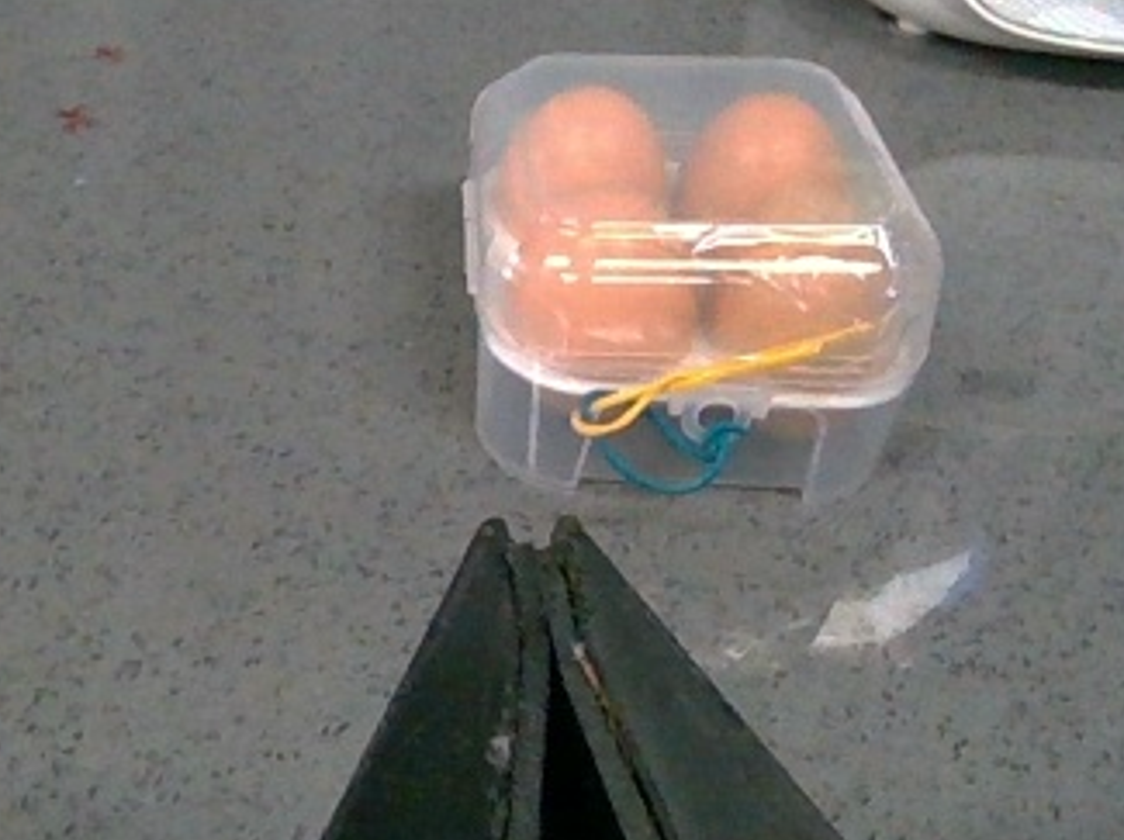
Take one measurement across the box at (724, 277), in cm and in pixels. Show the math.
Actual size: about 10.0 cm
Edges: (469, 271), (940, 283)
Size in the image = sqrt((940 - 469)^2 + (283 - 271)^2) = 471 px
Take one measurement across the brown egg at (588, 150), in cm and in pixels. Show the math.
Actual size: about 3.8 cm
Edges: (506, 157), (661, 145)
Size in the image = sqrt((661 - 506)^2 + (157 - 145)^2) = 155 px
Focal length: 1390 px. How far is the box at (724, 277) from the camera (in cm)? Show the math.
Distance from the camera = focal length * actual size / size in the image = 1390 * 10.0 / 471 = 29.5 cm
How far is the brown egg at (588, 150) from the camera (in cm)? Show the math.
Distance from the camera = focal length * actual size / size in the image = 1390 * 3.8 / 155 = 34.1 cm
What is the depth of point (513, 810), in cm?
7.0
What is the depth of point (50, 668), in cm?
26.4
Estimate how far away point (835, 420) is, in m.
0.303
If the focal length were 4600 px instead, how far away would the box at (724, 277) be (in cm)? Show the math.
Distance from the camera = focal length * actual size / size in the image = 4600 * 10.0 / 471 = 97.7 cm
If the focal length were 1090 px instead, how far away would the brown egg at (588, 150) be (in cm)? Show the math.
Distance from the camera = focal length * actual size / size in the image = 1090 * 3.8 / 155 = 26.7 cm
